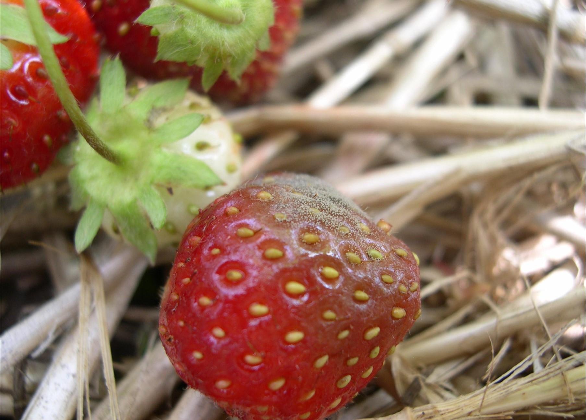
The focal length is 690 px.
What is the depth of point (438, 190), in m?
0.11
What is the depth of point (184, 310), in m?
0.08
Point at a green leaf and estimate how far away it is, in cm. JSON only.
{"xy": [183, 170], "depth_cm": 8.8}
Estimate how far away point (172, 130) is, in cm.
9.0
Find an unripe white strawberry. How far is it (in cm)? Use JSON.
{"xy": [150, 162], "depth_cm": 8.9}
